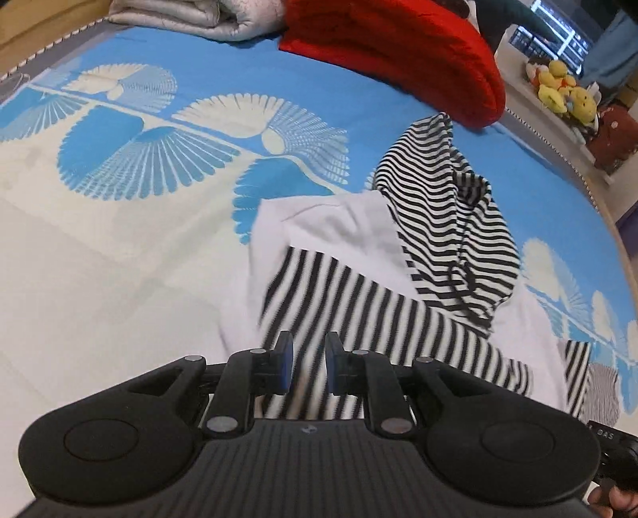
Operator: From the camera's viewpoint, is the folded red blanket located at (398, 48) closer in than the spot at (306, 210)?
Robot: no
